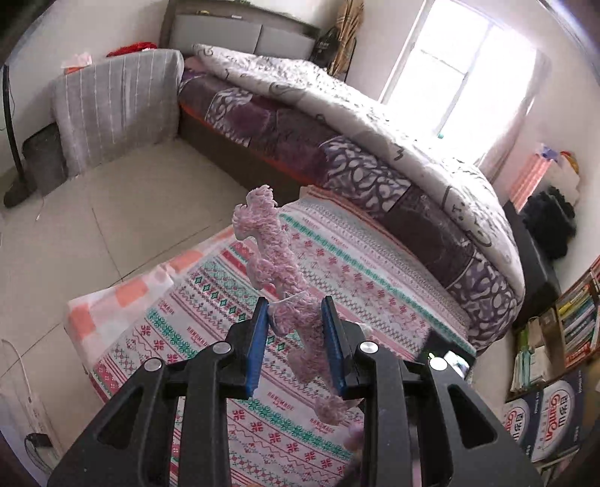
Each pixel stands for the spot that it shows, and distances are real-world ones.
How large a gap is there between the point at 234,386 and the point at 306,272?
34.0 centimetres

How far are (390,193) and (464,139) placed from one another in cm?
217.7

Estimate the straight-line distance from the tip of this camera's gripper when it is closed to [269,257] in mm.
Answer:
34

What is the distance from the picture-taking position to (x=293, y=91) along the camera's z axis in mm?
718

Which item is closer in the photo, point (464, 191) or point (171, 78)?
point (464, 191)

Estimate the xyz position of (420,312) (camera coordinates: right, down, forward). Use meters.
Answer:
(0.254, 0.131, 0.405)

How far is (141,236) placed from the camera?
2.158 feet

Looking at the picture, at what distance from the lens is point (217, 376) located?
66 millimetres

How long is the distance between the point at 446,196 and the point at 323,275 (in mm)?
443

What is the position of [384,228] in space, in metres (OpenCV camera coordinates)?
(0.231, -0.051, 0.566)

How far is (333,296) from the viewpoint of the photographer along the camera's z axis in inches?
15.35

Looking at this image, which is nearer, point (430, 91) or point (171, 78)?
point (171, 78)

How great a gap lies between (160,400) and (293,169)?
668 millimetres

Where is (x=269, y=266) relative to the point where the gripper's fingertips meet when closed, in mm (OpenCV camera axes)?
(-15, -24, 6)

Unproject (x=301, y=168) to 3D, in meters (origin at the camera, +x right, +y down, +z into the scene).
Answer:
(0.018, -0.231, 0.640)

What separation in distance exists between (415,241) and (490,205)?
0.63 metres

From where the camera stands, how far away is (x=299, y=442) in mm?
223

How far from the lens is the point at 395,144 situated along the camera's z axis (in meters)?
0.60

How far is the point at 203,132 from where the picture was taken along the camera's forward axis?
0.92 metres

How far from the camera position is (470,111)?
5.008ft

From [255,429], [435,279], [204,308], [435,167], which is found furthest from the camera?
[435,167]

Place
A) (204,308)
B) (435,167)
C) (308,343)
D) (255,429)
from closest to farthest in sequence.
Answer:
(308,343)
(255,429)
(204,308)
(435,167)

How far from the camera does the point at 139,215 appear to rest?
70.4 centimetres

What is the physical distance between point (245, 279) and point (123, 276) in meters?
0.48

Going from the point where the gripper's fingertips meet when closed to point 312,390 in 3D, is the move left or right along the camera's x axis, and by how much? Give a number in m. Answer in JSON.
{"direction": "right", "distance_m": 0.024}

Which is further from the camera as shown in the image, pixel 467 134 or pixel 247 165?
pixel 467 134

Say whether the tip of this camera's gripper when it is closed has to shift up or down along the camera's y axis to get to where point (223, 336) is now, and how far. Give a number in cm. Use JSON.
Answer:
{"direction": "down", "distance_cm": 8.8}
